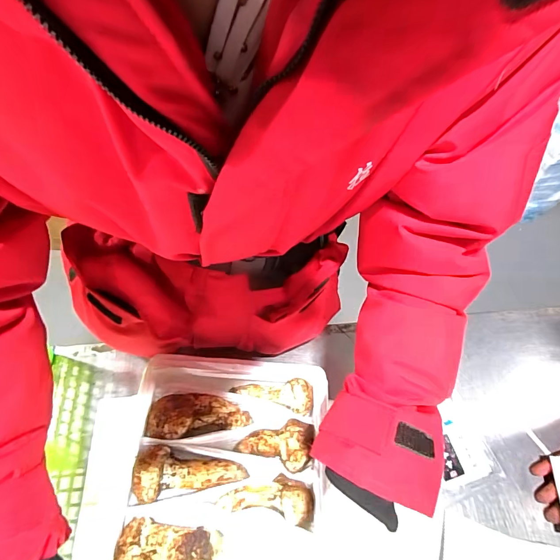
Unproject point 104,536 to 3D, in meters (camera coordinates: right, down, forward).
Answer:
(-0.220, 0.321, 0.430)

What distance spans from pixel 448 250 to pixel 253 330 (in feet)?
0.83

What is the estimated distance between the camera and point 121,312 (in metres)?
0.39

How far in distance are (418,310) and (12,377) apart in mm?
357

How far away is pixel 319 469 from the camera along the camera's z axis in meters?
0.38

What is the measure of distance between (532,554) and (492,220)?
1.575 feet

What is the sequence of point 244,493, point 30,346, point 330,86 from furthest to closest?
point 244,493 → point 30,346 → point 330,86

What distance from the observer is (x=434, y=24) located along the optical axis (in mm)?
98

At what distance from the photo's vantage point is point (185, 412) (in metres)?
0.39

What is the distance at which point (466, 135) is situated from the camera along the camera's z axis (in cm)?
22.5

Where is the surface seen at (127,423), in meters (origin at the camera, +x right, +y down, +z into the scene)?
(-0.223, 0.209, 0.502)

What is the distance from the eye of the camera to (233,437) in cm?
40.3

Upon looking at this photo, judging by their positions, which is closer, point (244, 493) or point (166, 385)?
point (244, 493)

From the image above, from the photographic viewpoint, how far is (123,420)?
0.50 metres

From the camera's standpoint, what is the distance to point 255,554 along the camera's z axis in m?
0.43

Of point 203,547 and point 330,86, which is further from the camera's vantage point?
point 203,547

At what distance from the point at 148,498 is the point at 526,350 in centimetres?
64.3

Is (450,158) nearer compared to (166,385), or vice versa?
(450,158)

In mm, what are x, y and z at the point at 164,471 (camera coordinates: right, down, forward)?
(-122, 203, 363)

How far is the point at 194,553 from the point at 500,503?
1.380 ft

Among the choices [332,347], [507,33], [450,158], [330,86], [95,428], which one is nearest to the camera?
[507,33]

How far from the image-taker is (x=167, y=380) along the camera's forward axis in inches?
16.70

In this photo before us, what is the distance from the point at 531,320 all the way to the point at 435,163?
55.3 centimetres
